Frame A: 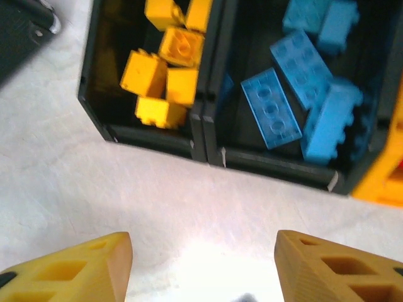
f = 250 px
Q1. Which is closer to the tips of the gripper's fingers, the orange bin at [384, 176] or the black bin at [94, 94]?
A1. The orange bin

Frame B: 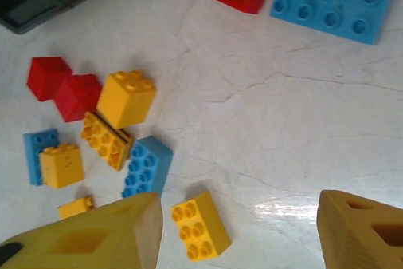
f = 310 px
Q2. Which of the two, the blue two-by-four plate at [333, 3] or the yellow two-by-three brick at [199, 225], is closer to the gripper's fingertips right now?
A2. The blue two-by-four plate

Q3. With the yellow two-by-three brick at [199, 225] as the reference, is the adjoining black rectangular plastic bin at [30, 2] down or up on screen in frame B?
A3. Up

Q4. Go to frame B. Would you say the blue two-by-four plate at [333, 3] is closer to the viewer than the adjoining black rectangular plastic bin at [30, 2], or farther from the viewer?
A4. Closer

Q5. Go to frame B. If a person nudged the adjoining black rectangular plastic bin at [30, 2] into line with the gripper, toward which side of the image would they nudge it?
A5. Right

